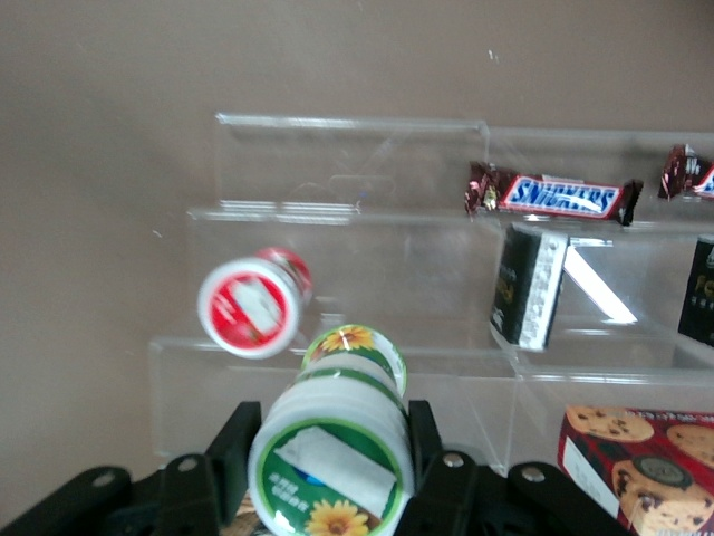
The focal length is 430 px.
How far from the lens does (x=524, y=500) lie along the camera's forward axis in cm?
9.4

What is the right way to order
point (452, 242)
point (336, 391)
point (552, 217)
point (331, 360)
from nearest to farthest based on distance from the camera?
point (336, 391), point (331, 360), point (552, 217), point (452, 242)

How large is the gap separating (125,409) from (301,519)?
383 millimetres

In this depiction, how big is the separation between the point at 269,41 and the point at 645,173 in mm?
362

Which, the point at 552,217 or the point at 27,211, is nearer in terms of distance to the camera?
the point at 552,217

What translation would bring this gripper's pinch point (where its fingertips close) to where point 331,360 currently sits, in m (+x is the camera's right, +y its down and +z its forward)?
(-0.002, -0.018, 0.009)

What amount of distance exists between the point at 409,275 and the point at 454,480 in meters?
0.315

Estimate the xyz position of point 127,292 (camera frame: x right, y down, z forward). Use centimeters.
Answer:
(-22.8, 2.3, 41.5)

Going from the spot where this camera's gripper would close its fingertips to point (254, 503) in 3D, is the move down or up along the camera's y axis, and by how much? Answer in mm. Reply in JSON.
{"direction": "down", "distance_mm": 19}

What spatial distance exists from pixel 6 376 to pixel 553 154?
0.577 metres

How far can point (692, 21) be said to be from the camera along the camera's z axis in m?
0.375

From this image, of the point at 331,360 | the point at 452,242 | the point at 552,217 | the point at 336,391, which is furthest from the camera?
the point at 452,242

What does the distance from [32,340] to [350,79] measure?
40.0cm

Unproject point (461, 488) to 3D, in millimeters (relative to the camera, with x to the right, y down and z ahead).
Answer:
(22, 48, 93)

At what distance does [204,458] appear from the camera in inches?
4.25

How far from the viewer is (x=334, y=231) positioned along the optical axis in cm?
40.3

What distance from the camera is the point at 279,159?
1.292 ft

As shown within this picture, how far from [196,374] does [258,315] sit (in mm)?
222

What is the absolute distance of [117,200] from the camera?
401 millimetres

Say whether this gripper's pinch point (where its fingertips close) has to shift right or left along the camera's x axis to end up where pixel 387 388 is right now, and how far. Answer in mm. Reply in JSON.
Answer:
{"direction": "right", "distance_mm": 19}

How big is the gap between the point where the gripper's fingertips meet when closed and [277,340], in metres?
0.100

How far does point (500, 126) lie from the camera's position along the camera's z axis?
388 mm

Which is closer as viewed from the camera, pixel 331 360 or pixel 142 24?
pixel 331 360

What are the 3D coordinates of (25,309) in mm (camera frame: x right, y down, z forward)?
(-332, 41, 419)

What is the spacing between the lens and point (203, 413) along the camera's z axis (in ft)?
1.271

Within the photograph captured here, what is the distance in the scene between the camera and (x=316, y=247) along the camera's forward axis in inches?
15.94

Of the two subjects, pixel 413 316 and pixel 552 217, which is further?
pixel 413 316
